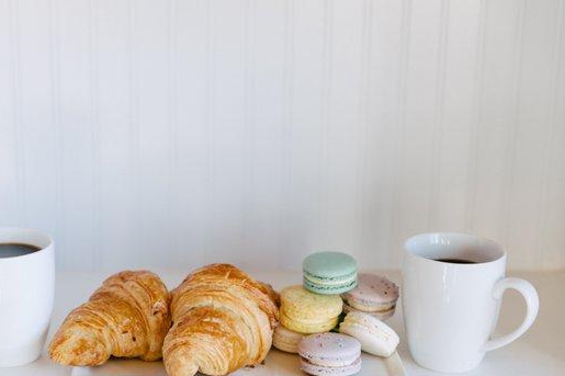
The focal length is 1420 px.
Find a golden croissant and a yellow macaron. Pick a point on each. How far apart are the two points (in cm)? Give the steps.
Golden croissant: pixel (115, 322), depth ≈ 112.2 cm
Yellow macaron: pixel (308, 310), depth ≈ 114.6 cm
Difference in the image plane ≈ 15.4 cm
Depth difference = 114.6 - 112.2 = 2.4 cm
Total distance = sqrt(difference in the image plane^2 + depth difference^2) = sqrt(15.4^2 + 2.4^2) = 15.6 cm
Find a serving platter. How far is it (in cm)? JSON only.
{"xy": [246, 375], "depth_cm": 112.6}
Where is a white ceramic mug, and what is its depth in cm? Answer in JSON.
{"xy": [456, 299], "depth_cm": 112.1}
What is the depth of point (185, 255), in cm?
141.3
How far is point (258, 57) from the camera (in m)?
1.353
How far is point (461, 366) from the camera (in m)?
1.144
